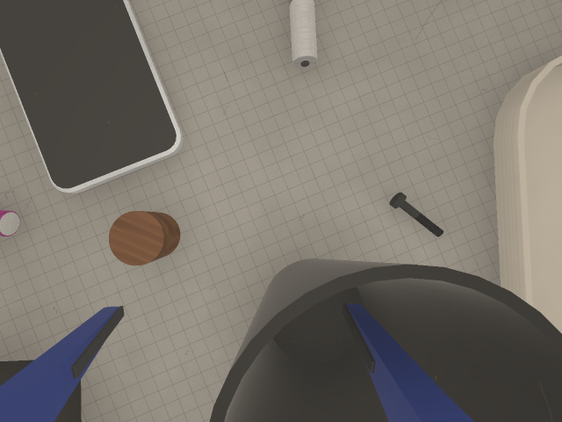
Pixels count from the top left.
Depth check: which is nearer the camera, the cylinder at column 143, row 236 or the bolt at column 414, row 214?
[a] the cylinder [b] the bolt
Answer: a
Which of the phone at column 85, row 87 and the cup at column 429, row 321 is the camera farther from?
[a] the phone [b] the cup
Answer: a
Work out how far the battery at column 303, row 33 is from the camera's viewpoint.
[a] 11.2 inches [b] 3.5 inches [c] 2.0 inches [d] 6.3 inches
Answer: d
